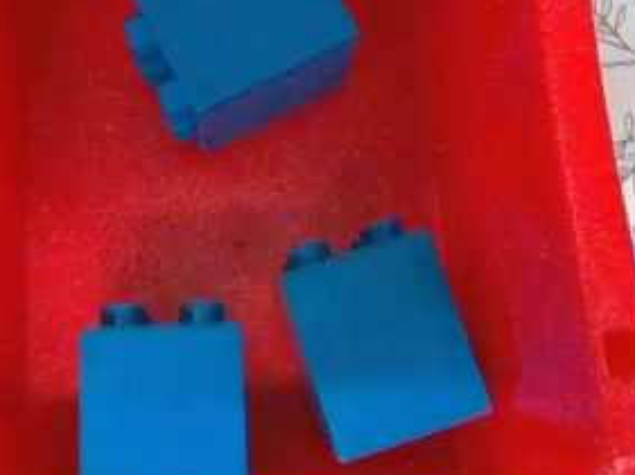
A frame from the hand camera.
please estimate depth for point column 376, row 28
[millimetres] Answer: The camera is 220 mm from point column 376, row 28.
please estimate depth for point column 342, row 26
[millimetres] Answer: The camera is 185 mm from point column 342, row 26.
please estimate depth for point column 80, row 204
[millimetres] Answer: The camera is 206 mm from point column 80, row 204.
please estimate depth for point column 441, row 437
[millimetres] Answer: The camera is 203 mm from point column 441, row 437.
